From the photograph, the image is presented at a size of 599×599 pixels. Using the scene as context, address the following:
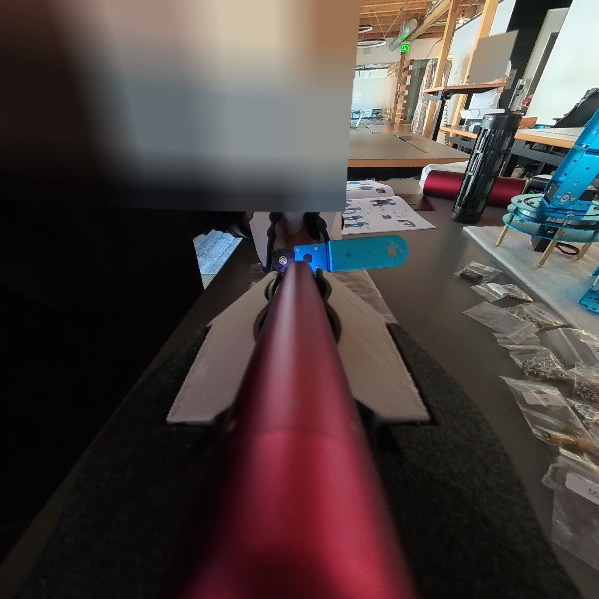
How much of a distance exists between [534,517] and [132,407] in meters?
0.091

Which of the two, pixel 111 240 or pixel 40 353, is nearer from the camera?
pixel 40 353

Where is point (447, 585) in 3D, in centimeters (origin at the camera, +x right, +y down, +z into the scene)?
(2.2, 4.2, 3.7)

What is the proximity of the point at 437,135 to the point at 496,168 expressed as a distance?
461.3 cm

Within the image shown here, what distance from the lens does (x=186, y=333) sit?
11.48 inches

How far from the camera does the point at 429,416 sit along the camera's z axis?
0.064 metres

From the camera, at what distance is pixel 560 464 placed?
0.557ft

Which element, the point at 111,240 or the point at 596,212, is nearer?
the point at 111,240

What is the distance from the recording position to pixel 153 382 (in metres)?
0.072

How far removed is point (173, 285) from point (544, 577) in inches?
14.60

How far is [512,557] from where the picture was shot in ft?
0.131

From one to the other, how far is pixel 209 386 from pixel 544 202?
50.4cm

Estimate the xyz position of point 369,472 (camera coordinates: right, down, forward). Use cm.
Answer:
(1.4, 3.4, 4.9)

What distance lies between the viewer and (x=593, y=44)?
4003 mm

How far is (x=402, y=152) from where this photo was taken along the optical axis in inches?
49.03

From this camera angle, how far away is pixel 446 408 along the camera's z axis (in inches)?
2.57

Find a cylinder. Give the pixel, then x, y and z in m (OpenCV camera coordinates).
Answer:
(483, 168), at (0.335, -0.239, 0.459)

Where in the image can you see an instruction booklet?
(379, 210)

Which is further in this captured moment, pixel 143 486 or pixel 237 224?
pixel 237 224
